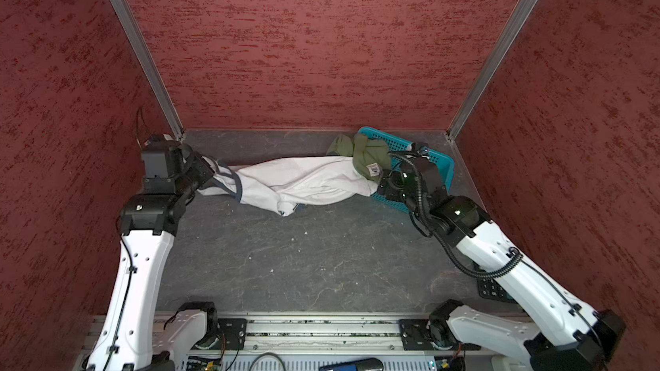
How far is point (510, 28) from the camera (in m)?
0.905
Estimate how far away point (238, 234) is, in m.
0.932
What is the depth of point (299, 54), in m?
0.986
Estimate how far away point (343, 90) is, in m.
1.106
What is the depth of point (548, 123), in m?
0.796
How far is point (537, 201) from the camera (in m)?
0.822
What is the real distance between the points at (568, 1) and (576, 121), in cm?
31.4
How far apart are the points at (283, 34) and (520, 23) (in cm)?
74.4
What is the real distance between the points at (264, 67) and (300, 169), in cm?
39.6
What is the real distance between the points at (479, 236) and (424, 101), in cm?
80.1
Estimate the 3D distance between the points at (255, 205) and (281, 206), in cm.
8.2
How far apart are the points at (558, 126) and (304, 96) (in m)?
0.788
